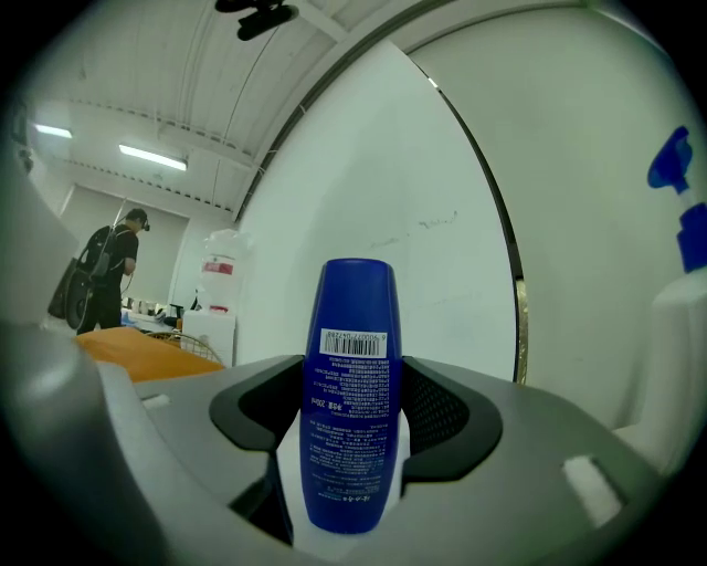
the surface at [502, 316] vs the surface at [472, 170], which is further away -> surface at [472, 170]
How far does the upright dark-blue plastic bottle near [351, 399] lie from the point of view of this shot (cm)? Roughly is fine. Leave out the unit. -> 7
how far the surface at [352, 269] from the upright dark-blue plastic bottle near [351, 399]
I need it in cm. Roughly is fine. Leave out the unit. -> 6
I'd like the distance from the camera to the surface at [369, 159]. I need it in cm. Roughly is fine. Leave out the unit. -> 27
How far would I have to move to get from the surface at [369, 159] to the surface at [472, 170] in a straight line (cm)? Roughly is fine. Leave out the unit. -> 19
What distance is there between the surface at [294, 305] and the surface at [261, 201] (cm)? Roughly is fine. Leave out the unit. -> 122
Check whether the distance from the camera to the surface at [294, 305] is below 63 centimeters. -> yes
